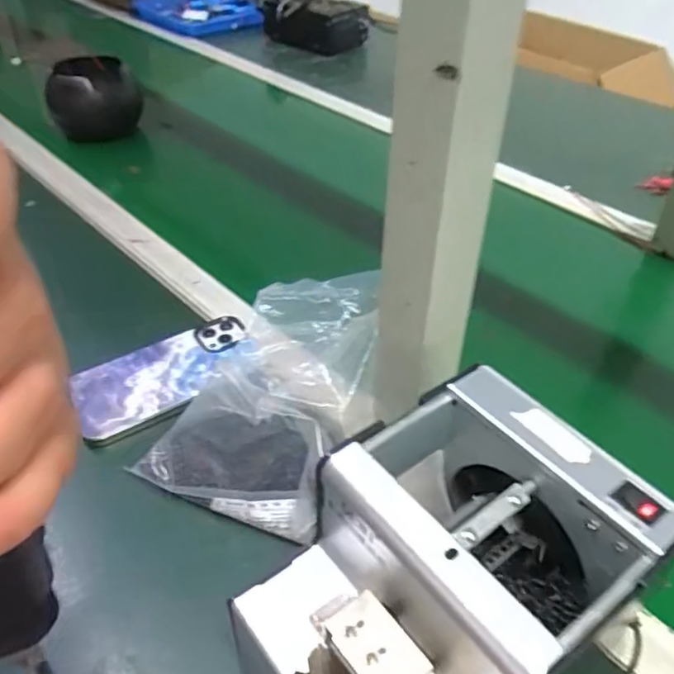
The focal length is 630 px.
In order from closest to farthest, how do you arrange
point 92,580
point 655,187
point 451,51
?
point 451,51, point 92,580, point 655,187

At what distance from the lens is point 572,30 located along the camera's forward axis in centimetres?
218.0

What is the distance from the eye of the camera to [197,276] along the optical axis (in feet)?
2.151

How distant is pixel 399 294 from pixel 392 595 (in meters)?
0.166

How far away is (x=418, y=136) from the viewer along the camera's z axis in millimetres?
308

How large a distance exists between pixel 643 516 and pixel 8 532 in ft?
0.802

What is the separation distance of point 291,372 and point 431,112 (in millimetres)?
233

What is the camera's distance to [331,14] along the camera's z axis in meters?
1.282

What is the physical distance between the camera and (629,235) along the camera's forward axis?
2.376ft

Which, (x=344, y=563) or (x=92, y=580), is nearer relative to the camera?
(x=344, y=563)

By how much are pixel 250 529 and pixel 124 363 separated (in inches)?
7.80

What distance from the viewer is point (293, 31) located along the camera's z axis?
4.208ft

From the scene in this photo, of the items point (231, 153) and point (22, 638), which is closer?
point (22, 638)

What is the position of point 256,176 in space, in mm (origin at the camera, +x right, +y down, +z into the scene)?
(-120, -239, 938)

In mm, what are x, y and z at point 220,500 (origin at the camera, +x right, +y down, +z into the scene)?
(-80, 111, 429)

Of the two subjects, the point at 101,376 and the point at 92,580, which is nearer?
the point at 92,580

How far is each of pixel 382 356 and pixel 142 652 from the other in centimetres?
24.0

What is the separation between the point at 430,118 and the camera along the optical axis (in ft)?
0.979

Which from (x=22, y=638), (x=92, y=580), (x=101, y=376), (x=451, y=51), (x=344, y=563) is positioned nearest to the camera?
(x=22, y=638)

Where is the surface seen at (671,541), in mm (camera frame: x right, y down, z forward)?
(139, 85, 262)

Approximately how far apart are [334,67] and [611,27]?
1.473m

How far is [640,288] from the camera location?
2.384ft

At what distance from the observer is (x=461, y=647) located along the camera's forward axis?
28.2 cm
